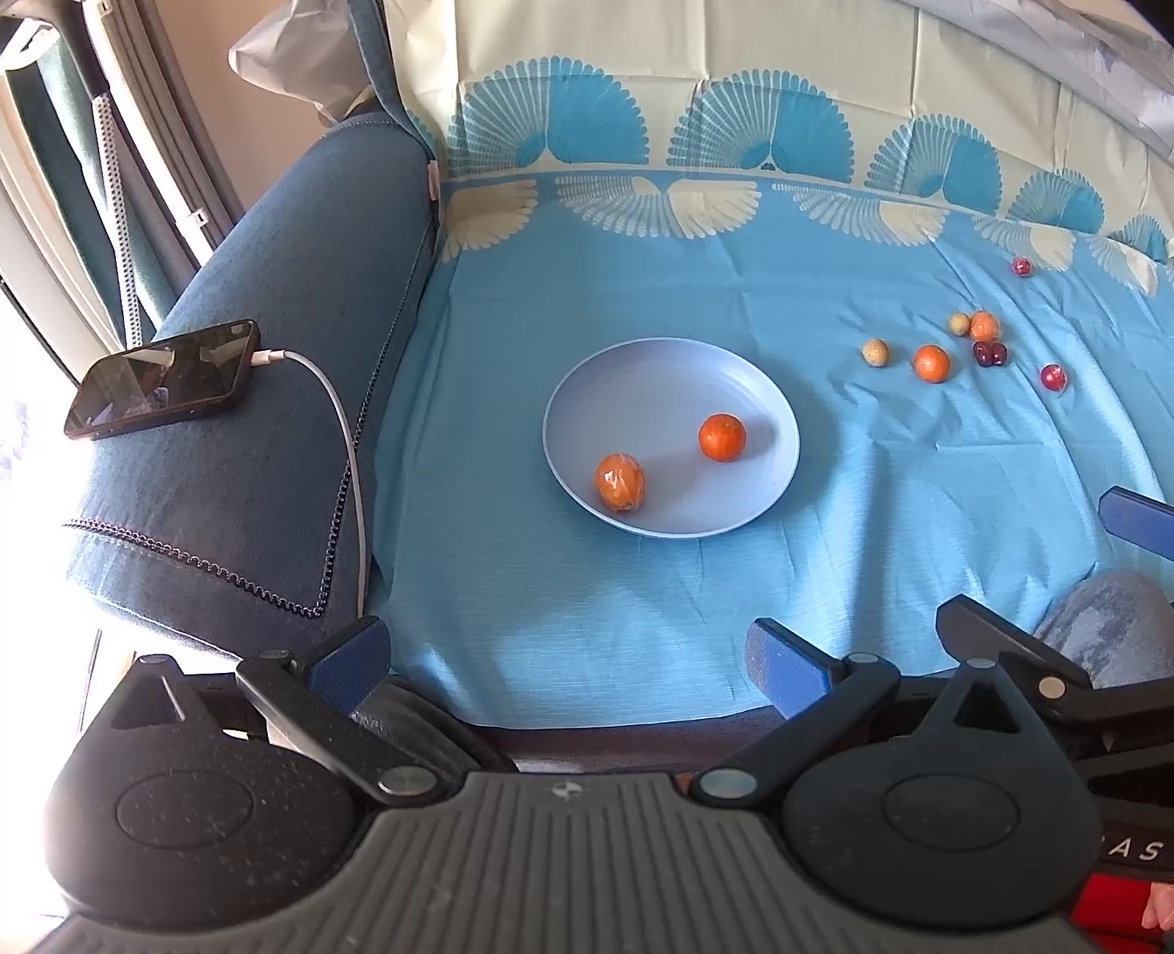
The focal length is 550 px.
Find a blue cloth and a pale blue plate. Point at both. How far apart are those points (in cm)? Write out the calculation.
Blue cloth: at (523, 610), depth ≈ 35.5 cm
Pale blue plate: at (642, 398), depth ≈ 44.4 cm
Offset across the image ≈ 17.9 cm
Depth offset = 44.4 - 35.5 = 8.9 cm
Distance = sqrt(offset across the image^2 + depth offset^2) = sqrt(17.9^2 + 8.9^2) = 20.0 cm
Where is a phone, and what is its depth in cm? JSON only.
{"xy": [197, 372], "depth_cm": 28.5}
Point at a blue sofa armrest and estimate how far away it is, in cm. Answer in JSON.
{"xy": [213, 528], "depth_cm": 25.6}
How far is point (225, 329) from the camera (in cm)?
30.6
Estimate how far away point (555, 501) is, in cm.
39.7
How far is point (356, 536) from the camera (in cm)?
35.8
